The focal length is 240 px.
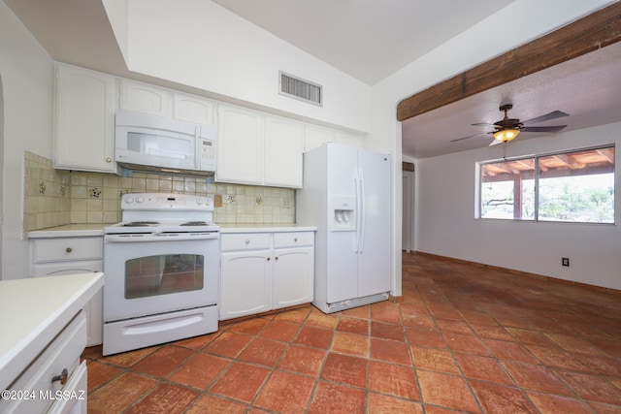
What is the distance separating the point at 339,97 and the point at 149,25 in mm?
1932

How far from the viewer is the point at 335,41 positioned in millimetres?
2447

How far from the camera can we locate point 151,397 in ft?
4.28

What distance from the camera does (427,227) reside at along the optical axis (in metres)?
5.58

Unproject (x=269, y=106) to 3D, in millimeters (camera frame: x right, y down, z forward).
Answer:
(-425, -1040, 2430)

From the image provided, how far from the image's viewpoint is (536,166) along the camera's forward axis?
399 cm

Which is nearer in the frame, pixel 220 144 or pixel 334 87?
pixel 220 144

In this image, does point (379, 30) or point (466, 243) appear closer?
point (379, 30)

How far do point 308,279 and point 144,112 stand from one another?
2.14 metres

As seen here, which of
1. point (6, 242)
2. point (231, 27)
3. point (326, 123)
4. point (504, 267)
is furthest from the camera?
point (504, 267)

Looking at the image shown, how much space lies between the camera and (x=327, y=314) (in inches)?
92.8

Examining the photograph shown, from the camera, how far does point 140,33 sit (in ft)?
6.10

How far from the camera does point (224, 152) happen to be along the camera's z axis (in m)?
2.30

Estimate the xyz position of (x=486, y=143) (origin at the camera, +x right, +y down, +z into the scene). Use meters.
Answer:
(3.22, -1.17, 4.31)

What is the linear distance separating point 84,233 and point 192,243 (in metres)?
0.69

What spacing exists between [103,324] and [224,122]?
1.87 metres

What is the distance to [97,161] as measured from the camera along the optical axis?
187cm

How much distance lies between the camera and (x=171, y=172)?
88.8 inches

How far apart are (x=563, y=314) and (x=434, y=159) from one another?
12.2ft

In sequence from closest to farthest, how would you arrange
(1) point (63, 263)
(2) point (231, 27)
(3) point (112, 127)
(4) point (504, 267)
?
(1) point (63, 263), (3) point (112, 127), (2) point (231, 27), (4) point (504, 267)

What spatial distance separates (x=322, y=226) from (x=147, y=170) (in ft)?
5.71

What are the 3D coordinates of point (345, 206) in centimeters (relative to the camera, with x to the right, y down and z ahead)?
(37, -1, 244)

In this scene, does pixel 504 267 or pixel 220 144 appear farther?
pixel 504 267
